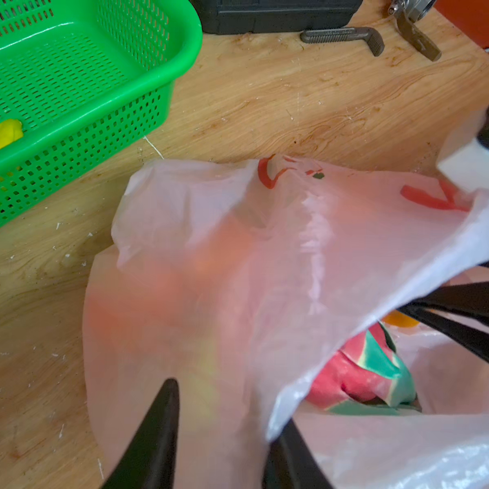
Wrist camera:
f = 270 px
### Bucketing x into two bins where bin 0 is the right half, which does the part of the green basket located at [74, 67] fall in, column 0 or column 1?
column 1

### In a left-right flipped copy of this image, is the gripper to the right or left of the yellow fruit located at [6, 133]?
left

